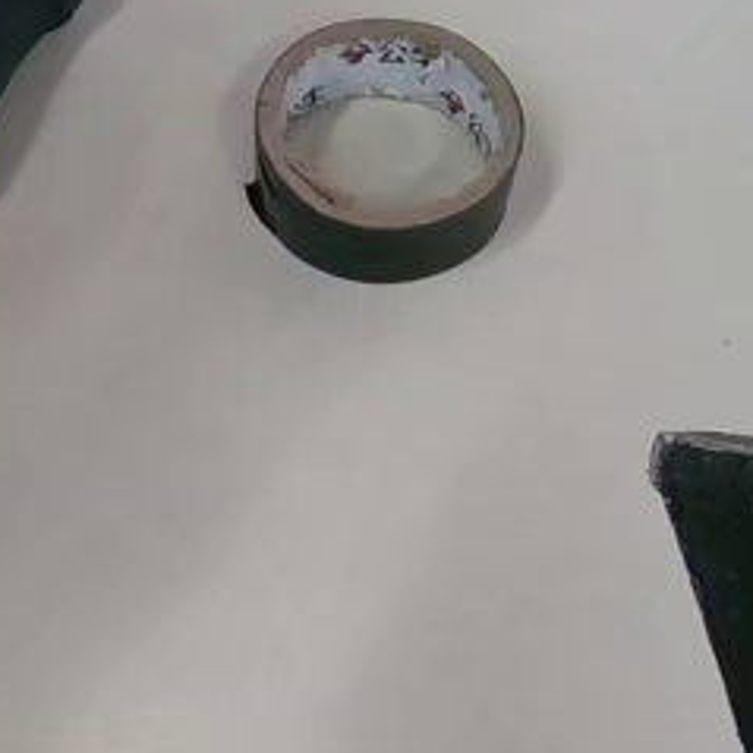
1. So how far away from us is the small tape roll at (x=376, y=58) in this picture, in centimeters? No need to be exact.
28 cm.
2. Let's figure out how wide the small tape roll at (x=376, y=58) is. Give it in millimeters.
54 mm.
